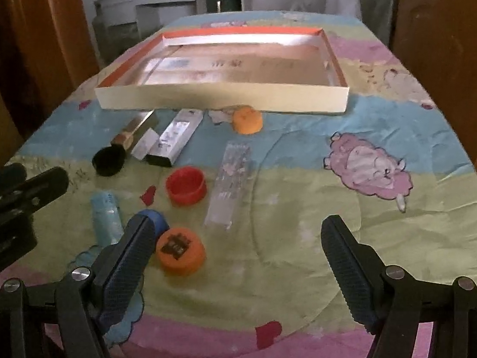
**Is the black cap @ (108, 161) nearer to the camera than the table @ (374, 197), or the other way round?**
The table

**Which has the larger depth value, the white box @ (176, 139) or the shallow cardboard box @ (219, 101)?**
The shallow cardboard box

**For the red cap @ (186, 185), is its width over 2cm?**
Yes

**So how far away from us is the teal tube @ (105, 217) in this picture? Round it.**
Around 18cm

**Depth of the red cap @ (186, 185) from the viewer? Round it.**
Around 20cm

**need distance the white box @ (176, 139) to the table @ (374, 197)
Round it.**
Around 18cm

